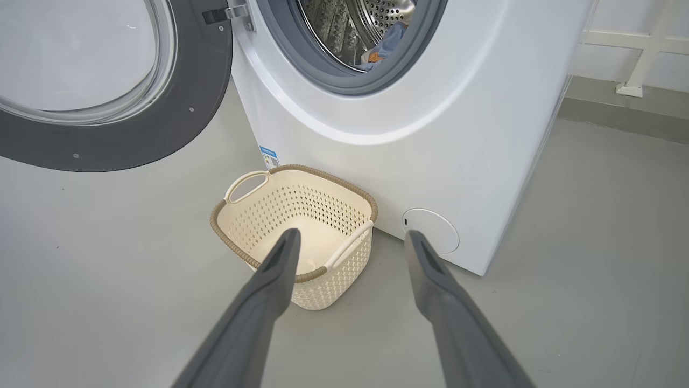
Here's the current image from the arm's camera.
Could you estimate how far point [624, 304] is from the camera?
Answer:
I'd say 38.8 cm.
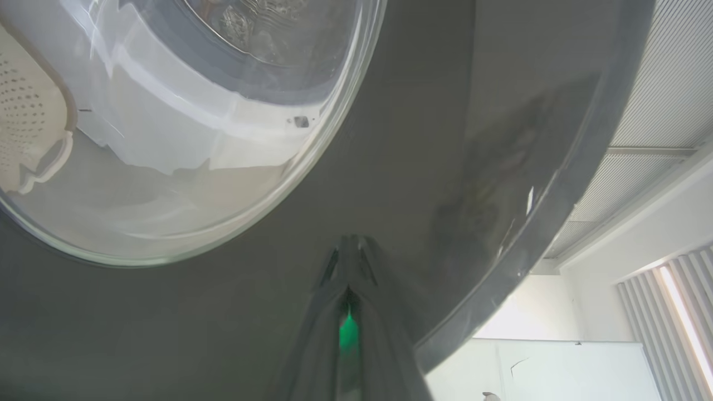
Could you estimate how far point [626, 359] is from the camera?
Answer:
I'd say 110.4 cm.
